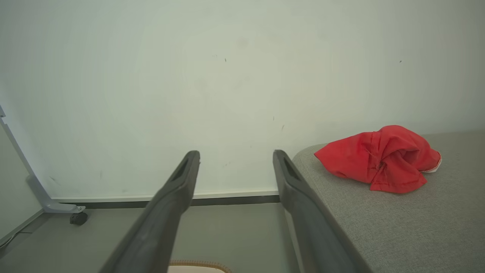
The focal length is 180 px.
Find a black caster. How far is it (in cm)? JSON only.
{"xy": [77, 217], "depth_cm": 74.5}
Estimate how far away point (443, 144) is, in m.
0.41
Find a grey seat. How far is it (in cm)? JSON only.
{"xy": [398, 220], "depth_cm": 26.7}
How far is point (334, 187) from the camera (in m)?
0.37
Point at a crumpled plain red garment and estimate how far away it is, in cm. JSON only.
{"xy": [378, 157], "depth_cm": 31.3}
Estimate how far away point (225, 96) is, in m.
0.62
